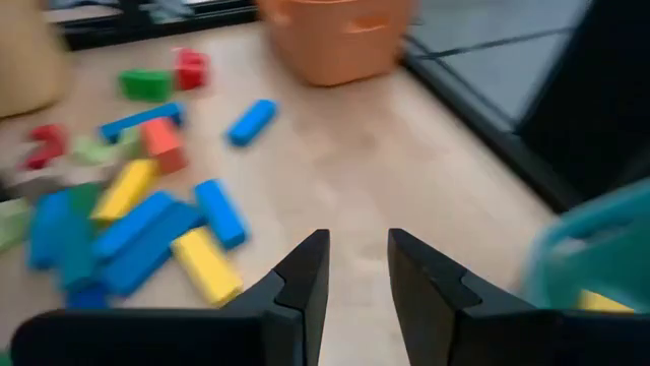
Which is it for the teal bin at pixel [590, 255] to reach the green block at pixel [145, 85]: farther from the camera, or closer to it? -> Farther
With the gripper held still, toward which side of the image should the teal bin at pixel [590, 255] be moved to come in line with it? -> Left
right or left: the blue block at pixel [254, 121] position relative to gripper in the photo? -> Left
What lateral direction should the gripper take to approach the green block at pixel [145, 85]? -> Left
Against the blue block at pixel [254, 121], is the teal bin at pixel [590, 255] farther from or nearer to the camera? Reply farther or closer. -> Closer
